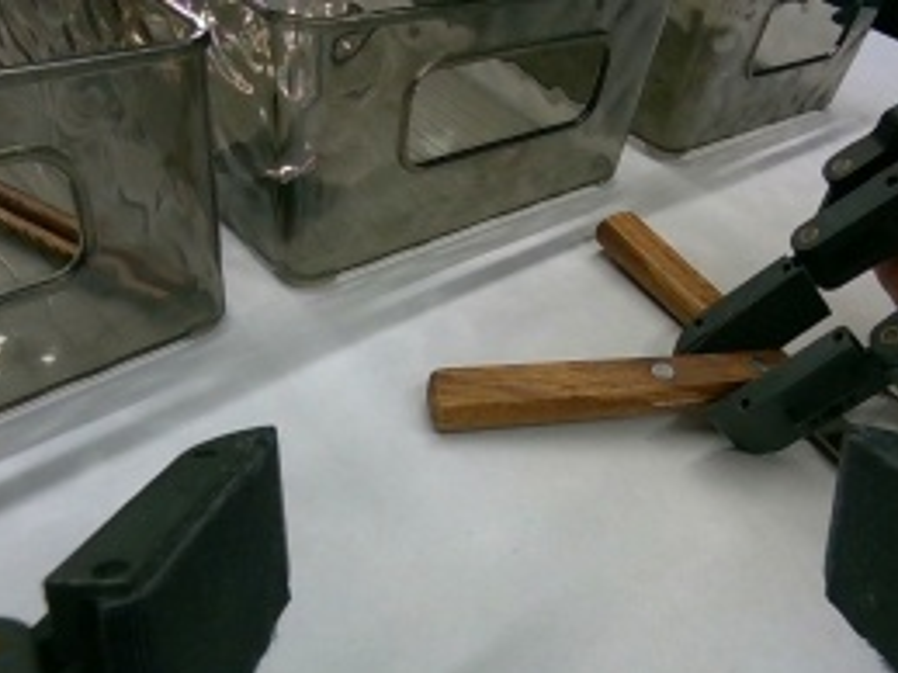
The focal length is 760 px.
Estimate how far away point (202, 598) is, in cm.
7.5
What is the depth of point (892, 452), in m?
0.074
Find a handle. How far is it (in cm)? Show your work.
Location: (563, 390)
Endpoints: (428, 402), (749, 379)
Apparent size = √((749 − 428)² + (402 − 379)²) = 322 px
True size ≈ 8.6 cm
Distance = focal length × true size / apparent size = 760 × 8.6 / 322 = 20.3 cm
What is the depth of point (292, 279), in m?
0.223
